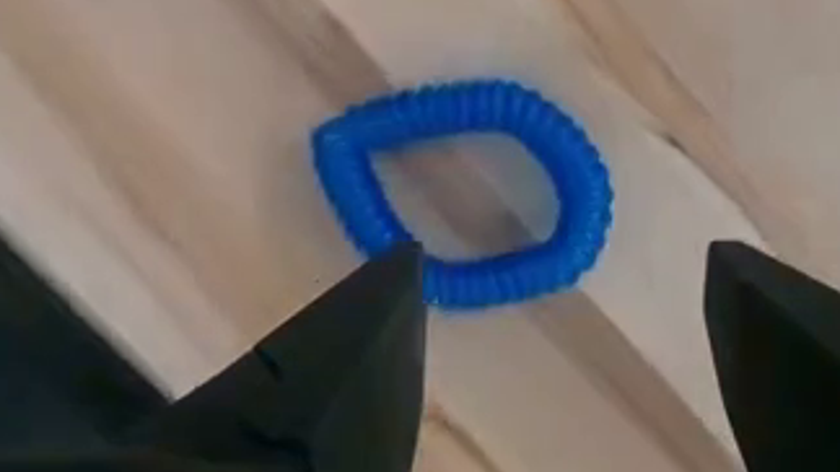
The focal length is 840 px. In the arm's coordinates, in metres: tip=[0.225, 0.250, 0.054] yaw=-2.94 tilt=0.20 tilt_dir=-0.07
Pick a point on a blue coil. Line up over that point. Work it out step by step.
Blue coil: pixel (488, 105)
Spot straight below the gripper: (613, 125)
Gap right in the image ≈ -0.023 m
Gap up in the image ≈ 0.006 m
Image right, in the arm's axes = (cos(yaw), sin(yaw)) = (cos(-2.94), sin(-2.94)) = (-0.980, -0.200)
Image up, in the arm's axes = (-sin(yaw), cos(yaw)) = (0.200, -0.980)
Move = gap right * image right + gap up * image up = -0.023 * (-0.980, -0.200) + 0.006 * (0.200, -0.980) = (0.024, -0.001) m
Goal = tip + move = (0.225, 0.250) + (0.024, -0.001) = (0.249, 0.249) m
Distance to move = sqrt(0.024^2 + (-0.001)^2) = 0.024 m
Lined up before moving (within 0.02 m)? 0.024 >= 0.02, so no
